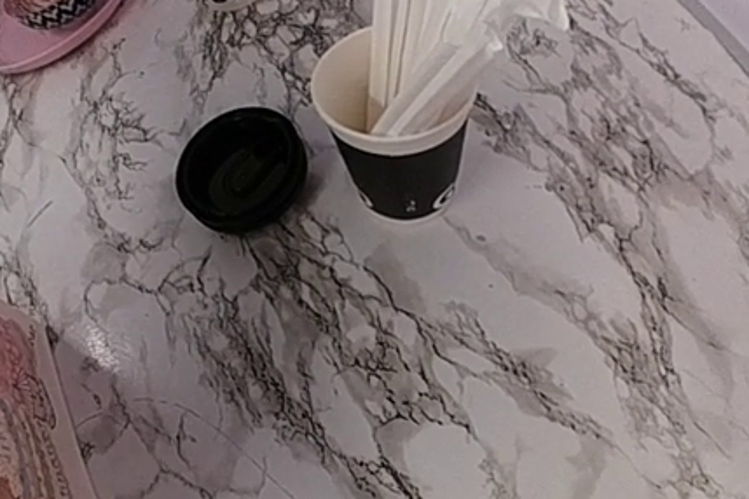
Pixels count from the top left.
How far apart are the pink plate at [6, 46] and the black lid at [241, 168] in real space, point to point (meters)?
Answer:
0.378 m
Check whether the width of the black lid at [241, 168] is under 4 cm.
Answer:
no
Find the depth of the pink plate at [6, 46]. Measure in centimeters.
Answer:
54.2 cm
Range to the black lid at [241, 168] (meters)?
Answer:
0.410 m
